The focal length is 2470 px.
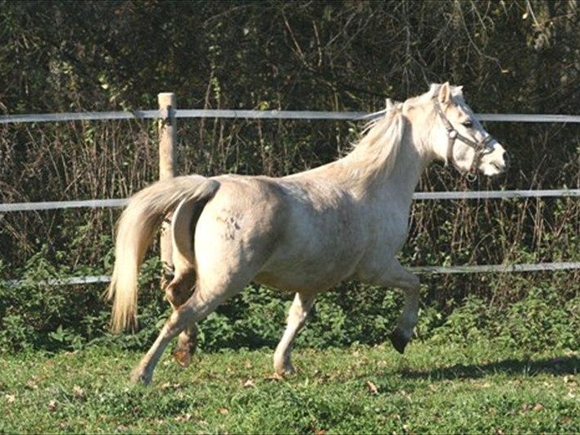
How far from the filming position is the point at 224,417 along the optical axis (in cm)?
1380

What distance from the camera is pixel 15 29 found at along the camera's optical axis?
919 inches

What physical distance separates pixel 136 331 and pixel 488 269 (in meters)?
3.53

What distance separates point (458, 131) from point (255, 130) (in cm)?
402

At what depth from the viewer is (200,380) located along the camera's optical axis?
16.6 m

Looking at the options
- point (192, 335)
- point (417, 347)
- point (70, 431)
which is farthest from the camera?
point (417, 347)

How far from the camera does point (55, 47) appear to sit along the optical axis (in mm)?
23985

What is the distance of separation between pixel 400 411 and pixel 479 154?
4.13 metres

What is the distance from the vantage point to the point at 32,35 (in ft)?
77.9

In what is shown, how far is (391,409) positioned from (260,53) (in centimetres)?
1037

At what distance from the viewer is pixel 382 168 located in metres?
17.5

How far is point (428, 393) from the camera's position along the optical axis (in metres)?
15.8

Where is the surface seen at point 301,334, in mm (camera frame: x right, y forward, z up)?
(90, 20109, -952)

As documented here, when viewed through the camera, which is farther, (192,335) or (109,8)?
(109,8)

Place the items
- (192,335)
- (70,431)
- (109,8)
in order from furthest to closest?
(109,8), (192,335), (70,431)

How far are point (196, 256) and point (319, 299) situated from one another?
5.30 metres

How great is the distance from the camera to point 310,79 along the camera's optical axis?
24.2 m

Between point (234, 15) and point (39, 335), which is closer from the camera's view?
point (39, 335)

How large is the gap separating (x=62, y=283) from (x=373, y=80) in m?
5.71

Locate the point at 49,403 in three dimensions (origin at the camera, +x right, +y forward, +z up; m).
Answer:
(-1.40, 14.36, -1.08)

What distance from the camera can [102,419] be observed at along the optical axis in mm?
13696

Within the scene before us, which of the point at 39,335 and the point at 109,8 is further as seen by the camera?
the point at 109,8

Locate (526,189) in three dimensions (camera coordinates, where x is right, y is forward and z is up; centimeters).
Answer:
(221, 2312, 26)
